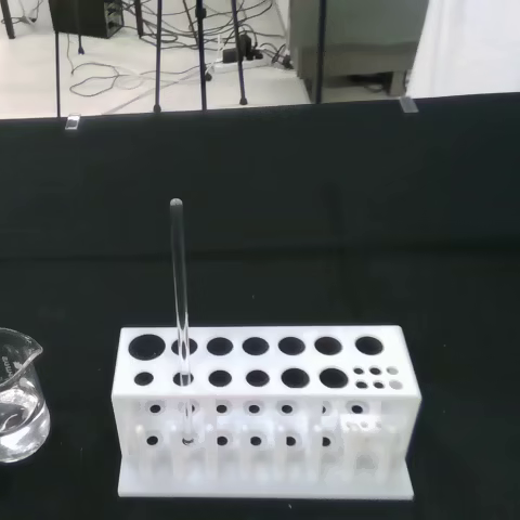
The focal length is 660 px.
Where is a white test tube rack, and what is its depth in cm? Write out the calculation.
Position in the image: (263, 411)
Edges: (114, 412), (417, 412)
Apparent span = 417 - 114 = 303 px
Actual span ≈ 22.5 cm
Distance from the camera = focal length * actual span / apparent span = 660 * 22.5 / 303 = 49.0 cm
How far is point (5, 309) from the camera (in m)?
0.701
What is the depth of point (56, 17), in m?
2.999
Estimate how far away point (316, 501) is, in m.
0.520
